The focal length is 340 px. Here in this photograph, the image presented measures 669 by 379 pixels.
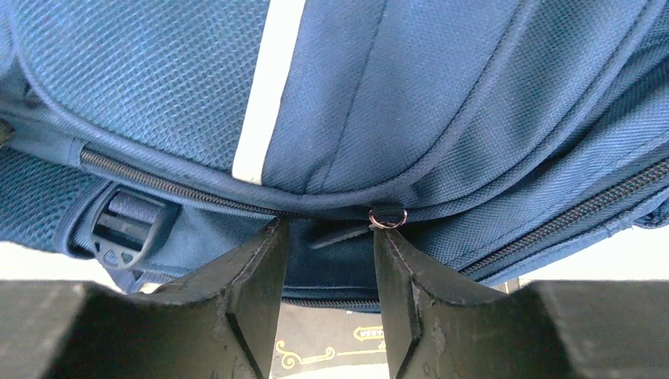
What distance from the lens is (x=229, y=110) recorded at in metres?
0.11

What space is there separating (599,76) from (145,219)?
18.4cm

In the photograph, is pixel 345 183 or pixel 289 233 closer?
pixel 345 183

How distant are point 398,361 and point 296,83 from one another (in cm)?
8.7

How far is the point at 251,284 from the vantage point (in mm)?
87

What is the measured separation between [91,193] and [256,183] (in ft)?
0.29

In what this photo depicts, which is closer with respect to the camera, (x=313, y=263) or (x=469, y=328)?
(x=469, y=328)

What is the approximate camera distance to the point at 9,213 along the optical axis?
0.515ft

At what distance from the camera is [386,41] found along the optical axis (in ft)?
0.34

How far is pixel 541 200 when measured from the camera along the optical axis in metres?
0.13

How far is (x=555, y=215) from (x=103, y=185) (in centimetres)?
19.2

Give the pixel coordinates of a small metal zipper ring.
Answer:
[386,217]

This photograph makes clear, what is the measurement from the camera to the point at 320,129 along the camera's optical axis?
4.50 inches

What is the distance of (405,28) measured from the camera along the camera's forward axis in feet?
0.33

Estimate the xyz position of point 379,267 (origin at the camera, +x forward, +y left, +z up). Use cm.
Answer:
(12.9, -1.6, -2.9)

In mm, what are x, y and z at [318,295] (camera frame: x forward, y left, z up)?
(168, 9, -52)

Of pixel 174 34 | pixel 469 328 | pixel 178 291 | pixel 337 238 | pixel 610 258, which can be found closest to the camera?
pixel 469 328

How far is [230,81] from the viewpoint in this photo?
108mm
